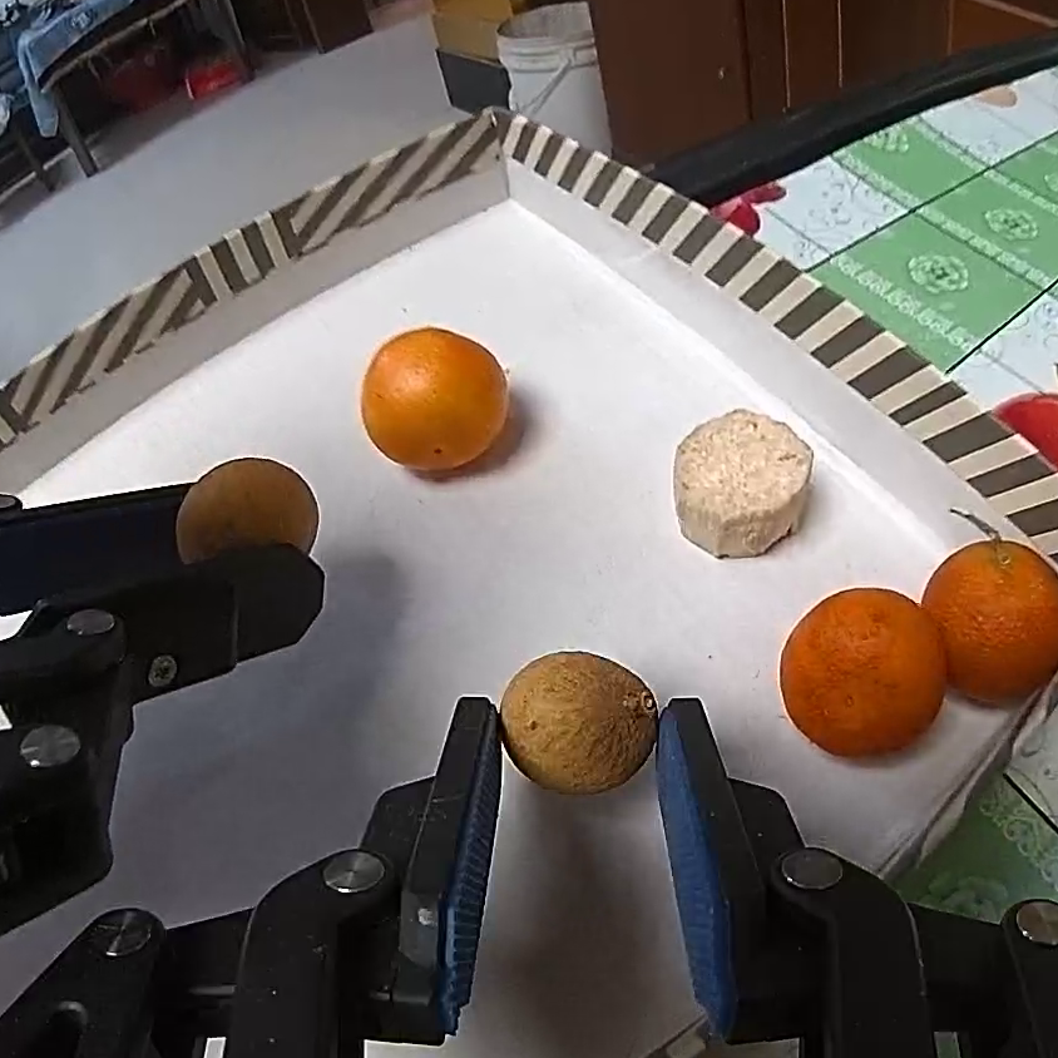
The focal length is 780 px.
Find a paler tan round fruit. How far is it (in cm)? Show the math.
Position in the image: (581, 720)
Edges: (572, 796), (583, 650)
Size in the image = √((583 − 572)² + (796 − 650)²) = 146 px
Real size ≈ 2.3 cm
Depth = focal length × real size ÷ size in the image = 780 × 2.3 ÷ 146 = 12.3 cm
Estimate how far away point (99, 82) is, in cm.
277.4
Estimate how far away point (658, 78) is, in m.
1.38
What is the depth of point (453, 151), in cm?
22.5
